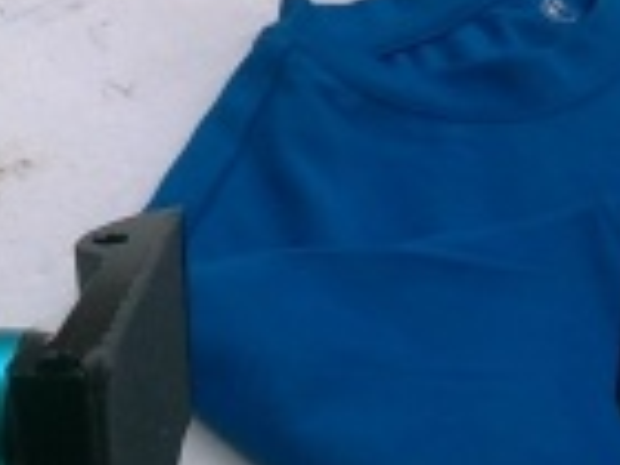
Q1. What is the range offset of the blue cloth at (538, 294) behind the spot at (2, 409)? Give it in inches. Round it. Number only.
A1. 5

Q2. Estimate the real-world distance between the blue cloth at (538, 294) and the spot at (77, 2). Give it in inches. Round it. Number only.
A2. 5

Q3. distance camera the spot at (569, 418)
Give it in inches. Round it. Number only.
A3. 7

